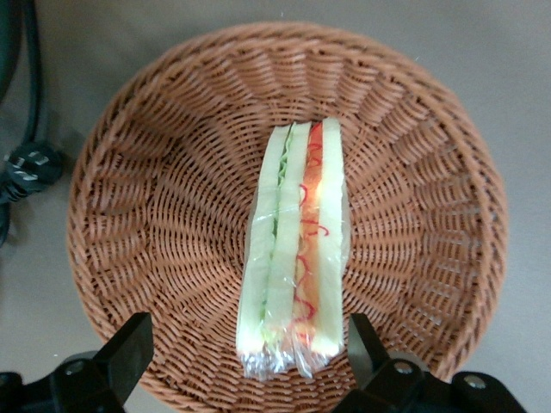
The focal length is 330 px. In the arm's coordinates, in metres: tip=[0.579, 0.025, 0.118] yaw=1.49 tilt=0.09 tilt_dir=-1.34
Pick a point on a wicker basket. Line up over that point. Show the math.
Wicker basket: at (165, 178)
Where the gripper would land: (253, 317)
Error right in the picture ≈ -0.082 m
Error up in the picture ≈ 0.060 m
Picture right, in the arm's axes = (cos(yaw), sin(yaw)) = (cos(1.49), sin(1.49)) = (0.081, 0.997)
Picture up, in the arm's axes = (-sin(yaw), cos(yaw)) = (-0.997, 0.081)
Move = error right · picture right + error up · picture up = -0.082 · (0.081, 0.997) + 0.060 · (-0.997, 0.081) = (-0.066, -0.077) m
New position = tip + move = (0.579, 0.025) + (-0.066, -0.077) = (0.513, -0.052) m
Distance to move = √((-0.066)² + (-0.077)²) = 0.101 m
Lined up already (within 0.02 m)? 0.101 ≥ 0.02, so no
